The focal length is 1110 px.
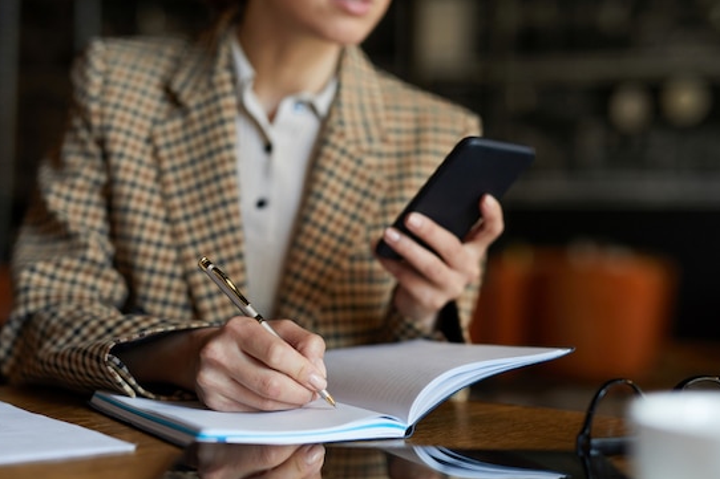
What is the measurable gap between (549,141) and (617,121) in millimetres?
365

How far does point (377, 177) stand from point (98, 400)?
2.16ft

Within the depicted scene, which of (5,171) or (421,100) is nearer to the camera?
(421,100)

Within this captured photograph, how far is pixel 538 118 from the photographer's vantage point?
5.90m

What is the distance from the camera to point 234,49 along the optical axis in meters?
1.63

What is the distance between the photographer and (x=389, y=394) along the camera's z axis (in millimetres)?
970

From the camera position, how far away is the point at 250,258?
5.17 ft

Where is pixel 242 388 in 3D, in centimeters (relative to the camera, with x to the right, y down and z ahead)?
(-10, 13, 94)

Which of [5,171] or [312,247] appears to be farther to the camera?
[5,171]

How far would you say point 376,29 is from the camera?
590cm

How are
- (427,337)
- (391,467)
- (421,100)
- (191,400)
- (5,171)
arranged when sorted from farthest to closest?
1. (5,171)
2. (421,100)
3. (427,337)
4. (191,400)
5. (391,467)

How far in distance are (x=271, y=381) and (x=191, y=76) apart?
796mm

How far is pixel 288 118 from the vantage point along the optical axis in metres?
1.62

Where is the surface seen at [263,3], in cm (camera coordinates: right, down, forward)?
(-14, -34, 162)

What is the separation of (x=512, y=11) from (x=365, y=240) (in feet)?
15.0

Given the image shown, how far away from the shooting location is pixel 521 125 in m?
5.92

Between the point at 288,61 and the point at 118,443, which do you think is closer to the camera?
the point at 118,443

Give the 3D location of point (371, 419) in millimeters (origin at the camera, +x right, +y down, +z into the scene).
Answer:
(9, 143, 876)

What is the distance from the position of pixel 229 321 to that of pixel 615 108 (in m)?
5.05

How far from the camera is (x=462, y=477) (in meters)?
0.70

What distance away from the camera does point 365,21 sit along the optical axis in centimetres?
147

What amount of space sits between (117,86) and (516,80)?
4.54 meters

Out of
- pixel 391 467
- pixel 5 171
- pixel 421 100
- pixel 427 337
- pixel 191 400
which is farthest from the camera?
pixel 5 171
